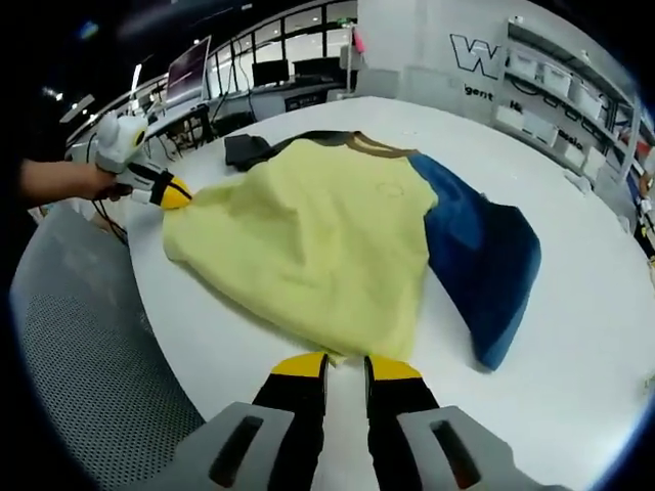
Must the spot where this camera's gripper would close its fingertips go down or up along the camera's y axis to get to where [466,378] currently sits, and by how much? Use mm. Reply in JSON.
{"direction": "down", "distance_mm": 31}

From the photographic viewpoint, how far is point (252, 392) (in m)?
0.115

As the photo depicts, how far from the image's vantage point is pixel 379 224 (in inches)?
8.31

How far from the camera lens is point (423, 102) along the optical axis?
1150 mm

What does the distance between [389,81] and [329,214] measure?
8.043 feet

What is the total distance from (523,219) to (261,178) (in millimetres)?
228

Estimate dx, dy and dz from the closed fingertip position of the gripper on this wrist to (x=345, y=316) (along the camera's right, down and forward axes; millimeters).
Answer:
(-8, -15, 13)

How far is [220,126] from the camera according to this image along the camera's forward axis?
2016 mm

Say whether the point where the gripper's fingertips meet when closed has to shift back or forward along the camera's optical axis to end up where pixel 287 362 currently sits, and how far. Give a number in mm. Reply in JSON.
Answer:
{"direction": "back", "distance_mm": 35}

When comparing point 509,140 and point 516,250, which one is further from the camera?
point 509,140

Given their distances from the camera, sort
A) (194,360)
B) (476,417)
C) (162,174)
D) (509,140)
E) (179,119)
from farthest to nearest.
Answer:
(509,140), (179,119), (162,174), (194,360), (476,417)

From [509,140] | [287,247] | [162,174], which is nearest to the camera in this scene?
[287,247]

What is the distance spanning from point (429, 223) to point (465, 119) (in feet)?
2.978

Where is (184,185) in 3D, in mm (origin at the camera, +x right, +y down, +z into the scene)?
(-243, -111, 262)

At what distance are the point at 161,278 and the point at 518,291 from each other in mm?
315

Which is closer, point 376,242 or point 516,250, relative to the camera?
point 516,250

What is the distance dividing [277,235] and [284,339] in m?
0.092

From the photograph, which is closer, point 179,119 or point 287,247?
point 287,247

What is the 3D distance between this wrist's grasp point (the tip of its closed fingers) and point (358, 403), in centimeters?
4.0

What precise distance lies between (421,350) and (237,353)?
0.428ft

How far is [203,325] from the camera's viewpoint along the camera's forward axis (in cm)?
14.6

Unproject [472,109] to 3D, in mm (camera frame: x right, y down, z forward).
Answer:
(1495, -1655, 1685)

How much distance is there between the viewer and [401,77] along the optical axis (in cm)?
162.8

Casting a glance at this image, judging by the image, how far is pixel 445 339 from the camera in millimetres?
137

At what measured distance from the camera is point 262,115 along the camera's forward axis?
6.238ft

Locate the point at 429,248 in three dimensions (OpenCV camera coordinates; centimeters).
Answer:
(8.5, -0.8, 19.5)

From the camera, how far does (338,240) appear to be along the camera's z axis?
0.196 m
